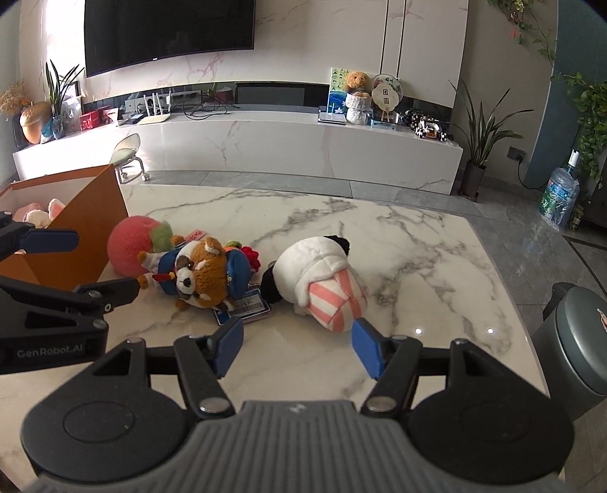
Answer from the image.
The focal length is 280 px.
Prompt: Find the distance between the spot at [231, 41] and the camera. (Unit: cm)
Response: The spot at [231, 41] sits about 115.7 cm away.

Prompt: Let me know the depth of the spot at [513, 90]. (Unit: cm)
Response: Estimated at 121.4 cm.

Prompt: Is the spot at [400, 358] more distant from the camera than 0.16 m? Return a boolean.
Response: False

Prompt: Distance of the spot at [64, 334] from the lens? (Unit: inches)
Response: 3.4 in.

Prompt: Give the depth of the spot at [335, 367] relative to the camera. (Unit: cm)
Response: Its depth is about 25.5 cm.

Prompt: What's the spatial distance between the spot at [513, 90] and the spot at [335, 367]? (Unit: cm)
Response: About 204.3 cm, straight-line.

